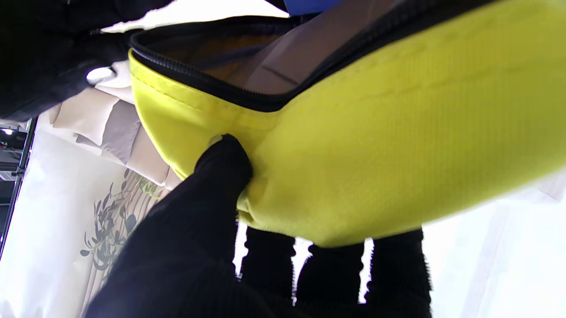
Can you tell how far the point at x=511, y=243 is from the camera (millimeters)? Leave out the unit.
414
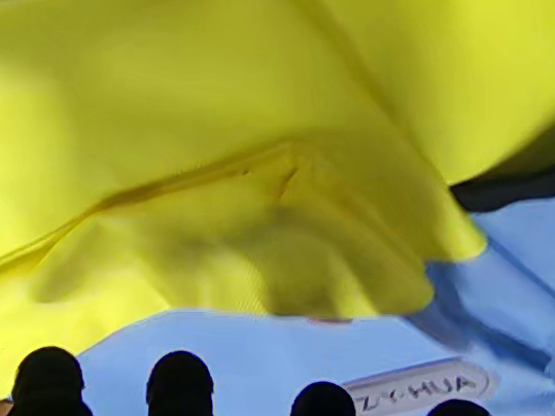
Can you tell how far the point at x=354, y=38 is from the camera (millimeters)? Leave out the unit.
140
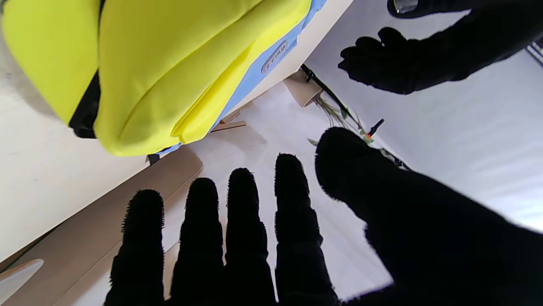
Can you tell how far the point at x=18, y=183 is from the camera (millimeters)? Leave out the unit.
239
